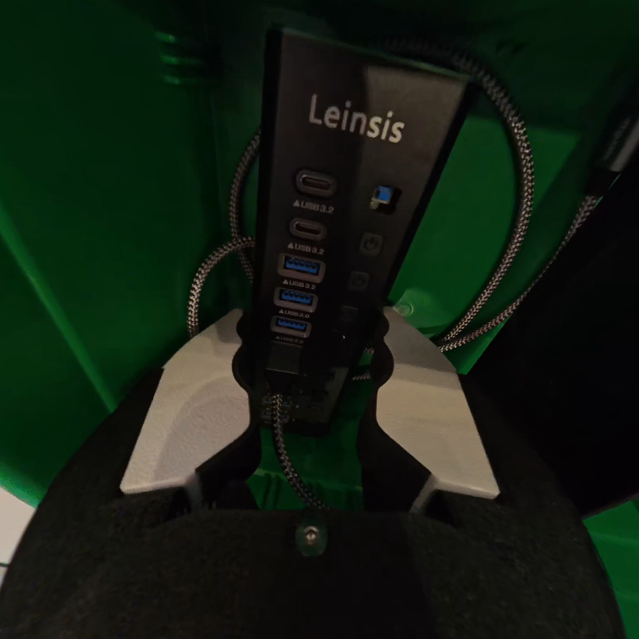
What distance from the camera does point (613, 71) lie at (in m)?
0.082

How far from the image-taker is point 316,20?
0.079 meters

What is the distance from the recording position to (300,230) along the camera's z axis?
94mm

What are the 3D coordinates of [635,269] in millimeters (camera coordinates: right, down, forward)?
(87, -14, 83)

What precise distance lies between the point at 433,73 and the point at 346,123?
0.021 metres

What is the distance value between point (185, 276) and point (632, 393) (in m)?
0.138

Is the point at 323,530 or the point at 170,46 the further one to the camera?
the point at 170,46

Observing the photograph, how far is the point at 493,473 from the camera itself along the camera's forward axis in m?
0.063

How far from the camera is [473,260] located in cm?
12.3

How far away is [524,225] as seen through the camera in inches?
4.21

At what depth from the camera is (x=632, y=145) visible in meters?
0.085

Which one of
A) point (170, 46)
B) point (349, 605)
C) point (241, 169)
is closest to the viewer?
point (349, 605)

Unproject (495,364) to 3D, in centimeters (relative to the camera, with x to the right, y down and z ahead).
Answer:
(7.9, 2.0, 13.4)

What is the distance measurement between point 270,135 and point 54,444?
94 millimetres

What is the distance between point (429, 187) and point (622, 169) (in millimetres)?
57

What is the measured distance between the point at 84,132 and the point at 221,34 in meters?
0.054

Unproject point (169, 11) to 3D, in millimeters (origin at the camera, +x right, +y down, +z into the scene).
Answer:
(-36, -74, 73)

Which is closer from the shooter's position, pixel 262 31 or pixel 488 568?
pixel 488 568

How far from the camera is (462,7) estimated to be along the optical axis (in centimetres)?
7.4

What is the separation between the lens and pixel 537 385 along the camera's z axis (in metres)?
0.106

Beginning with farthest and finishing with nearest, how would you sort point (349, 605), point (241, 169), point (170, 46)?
1. point (241, 169)
2. point (170, 46)
3. point (349, 605)

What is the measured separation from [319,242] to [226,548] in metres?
0.081

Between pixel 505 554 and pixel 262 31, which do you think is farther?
pixel 262 31
